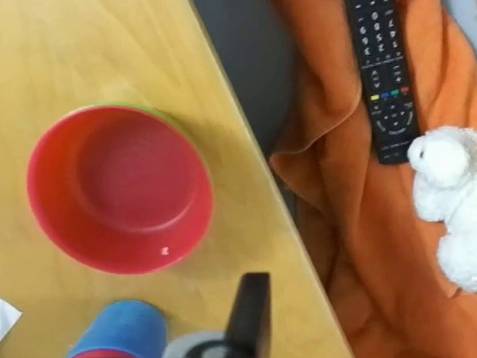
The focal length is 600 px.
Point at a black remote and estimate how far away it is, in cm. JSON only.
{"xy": [379, 57], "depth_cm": 60.6}
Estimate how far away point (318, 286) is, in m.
0.493
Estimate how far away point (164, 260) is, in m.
0.422
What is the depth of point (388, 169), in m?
0.655
